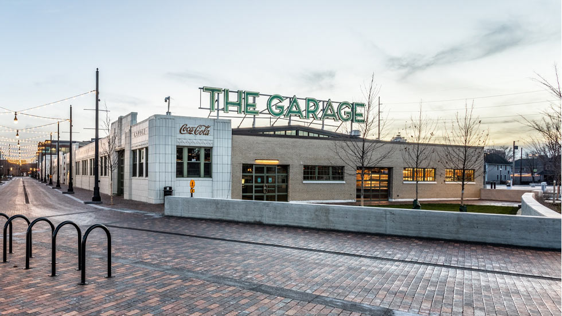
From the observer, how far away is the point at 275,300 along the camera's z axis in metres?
5.65

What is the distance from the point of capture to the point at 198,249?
912 centimetres

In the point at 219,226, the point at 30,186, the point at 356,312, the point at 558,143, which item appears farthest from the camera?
the point at 30,186

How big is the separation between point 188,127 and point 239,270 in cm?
1679

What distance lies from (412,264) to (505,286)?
70.1 inches

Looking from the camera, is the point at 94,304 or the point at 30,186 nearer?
the point at 94,304

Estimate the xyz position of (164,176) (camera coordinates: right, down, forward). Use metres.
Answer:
(-6.99, 1.13, 22.19)

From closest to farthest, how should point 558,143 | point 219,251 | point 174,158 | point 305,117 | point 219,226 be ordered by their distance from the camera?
point 219,251
point 219,226
point 558,143
point 174,158
point 305,117

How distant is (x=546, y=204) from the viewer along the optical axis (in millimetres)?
18359

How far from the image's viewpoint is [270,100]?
91.5ft

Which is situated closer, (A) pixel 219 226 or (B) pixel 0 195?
(A) pixel 219 226

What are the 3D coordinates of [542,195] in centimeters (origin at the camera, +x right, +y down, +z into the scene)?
(1809, 258, 2566)

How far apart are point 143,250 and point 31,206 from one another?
54.4ft

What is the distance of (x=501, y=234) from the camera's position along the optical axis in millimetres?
9727

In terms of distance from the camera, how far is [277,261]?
8016 mm

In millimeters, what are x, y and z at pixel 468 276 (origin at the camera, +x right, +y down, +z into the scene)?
(3508, 2224, 6941)

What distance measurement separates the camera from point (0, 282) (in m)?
6.38

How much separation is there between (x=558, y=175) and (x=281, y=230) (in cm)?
1648

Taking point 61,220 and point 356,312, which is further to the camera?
point 61,220

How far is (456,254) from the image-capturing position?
8.67m

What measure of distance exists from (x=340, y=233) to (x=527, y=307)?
629cm

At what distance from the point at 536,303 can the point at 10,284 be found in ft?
27.7

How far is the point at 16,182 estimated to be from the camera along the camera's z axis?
2963 inches
